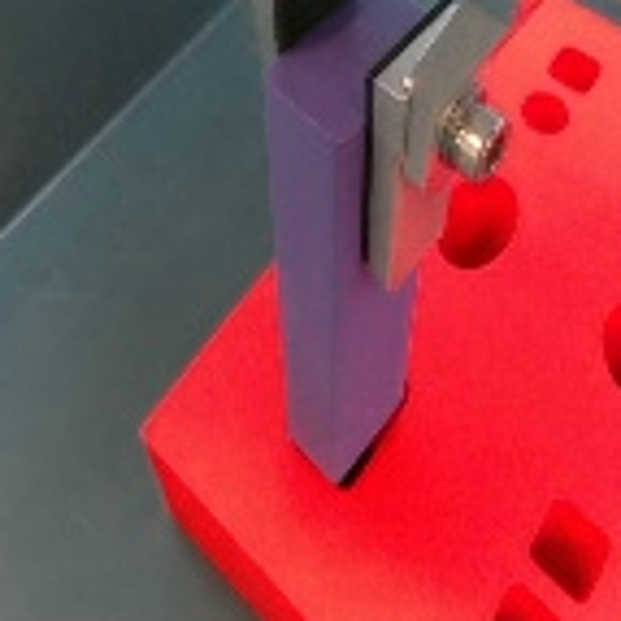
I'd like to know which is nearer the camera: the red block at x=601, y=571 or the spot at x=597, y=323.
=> the red block at x=601, y=571
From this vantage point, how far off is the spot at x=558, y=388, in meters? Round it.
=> approx. 0.21 meters
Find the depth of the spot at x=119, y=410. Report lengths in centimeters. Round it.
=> approx. 27 centimeters
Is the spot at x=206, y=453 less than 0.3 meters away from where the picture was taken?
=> yes
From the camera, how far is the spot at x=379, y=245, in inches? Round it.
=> approx. 5 inches
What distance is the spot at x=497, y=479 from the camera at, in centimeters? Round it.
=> approx. 20 centimeters
